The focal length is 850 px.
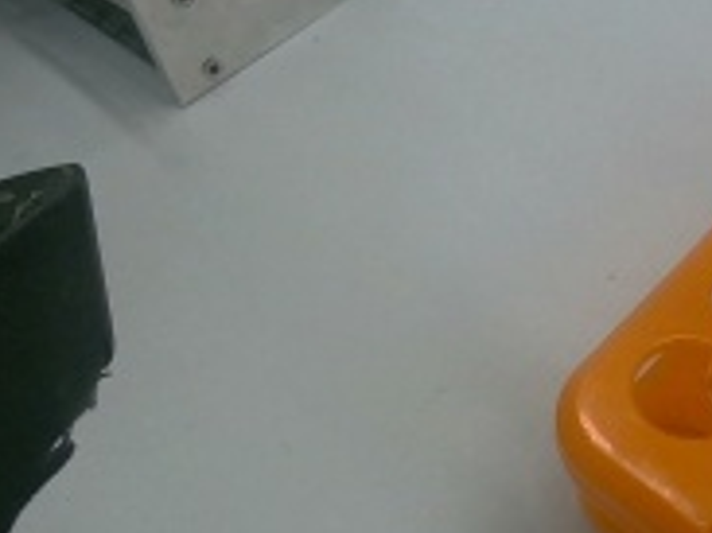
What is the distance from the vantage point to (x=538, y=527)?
0.588 ft

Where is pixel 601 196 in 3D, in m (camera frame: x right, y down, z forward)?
(0.070, -0.020, 0.233)

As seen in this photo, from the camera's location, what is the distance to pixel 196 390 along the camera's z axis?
226 millimetres

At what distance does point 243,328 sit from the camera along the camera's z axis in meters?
0.236

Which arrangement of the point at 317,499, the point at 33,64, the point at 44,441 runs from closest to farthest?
the point at 44,441, the point at 317,499, the point at 33,64

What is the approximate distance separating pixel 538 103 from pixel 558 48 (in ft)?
0.096

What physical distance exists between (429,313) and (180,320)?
7.0 cm

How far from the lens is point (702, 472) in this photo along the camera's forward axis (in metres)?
0.128

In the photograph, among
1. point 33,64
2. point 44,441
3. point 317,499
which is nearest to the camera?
point 44,441

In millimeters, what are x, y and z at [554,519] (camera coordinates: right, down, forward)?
(42, 53, 180)

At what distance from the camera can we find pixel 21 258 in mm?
76

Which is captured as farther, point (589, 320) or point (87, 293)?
point (589, 320)

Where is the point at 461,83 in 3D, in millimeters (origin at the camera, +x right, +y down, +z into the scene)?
(36, -62, 280)

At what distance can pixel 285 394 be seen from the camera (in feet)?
0.717

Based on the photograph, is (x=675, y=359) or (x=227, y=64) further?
(x=227, y=64)

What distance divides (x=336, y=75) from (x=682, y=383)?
0.192m

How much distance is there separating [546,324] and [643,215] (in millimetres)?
44

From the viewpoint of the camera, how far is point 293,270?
0.245 metres

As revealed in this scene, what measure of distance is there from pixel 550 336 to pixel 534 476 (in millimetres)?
37

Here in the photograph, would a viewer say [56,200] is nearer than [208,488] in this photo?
Yes

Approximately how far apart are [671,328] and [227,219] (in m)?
0.155

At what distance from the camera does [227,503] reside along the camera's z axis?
204mm

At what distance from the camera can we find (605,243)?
222mm
